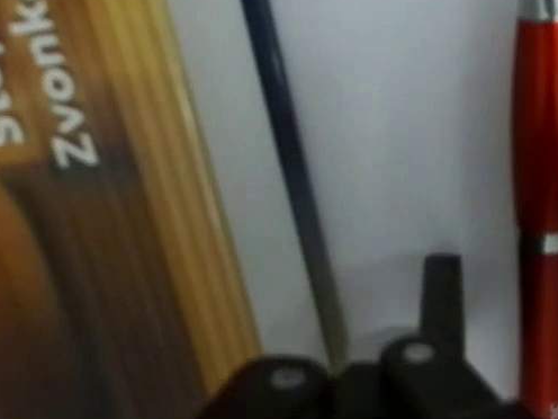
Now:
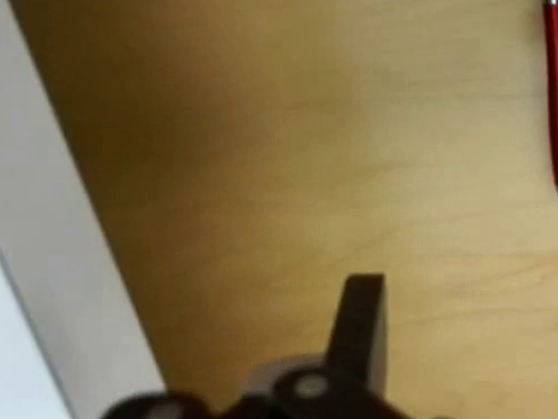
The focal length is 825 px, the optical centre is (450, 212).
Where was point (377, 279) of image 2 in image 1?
on the gripper
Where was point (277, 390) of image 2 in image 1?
on the gripper
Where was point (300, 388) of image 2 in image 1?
on the gripper
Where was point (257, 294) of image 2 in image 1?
out of view
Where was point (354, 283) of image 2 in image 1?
on the gripper
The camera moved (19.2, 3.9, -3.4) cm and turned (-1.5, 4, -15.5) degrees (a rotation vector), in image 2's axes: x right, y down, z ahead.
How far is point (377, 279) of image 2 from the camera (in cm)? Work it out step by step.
In image 1: it moves with the camera, so can't triangulate
Estimated depth ≈ 15.3 cm
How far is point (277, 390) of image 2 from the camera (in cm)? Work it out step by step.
In image 1: it moves with the camera, so can't triangulate
Estimated depth ≈ 11.4 cm
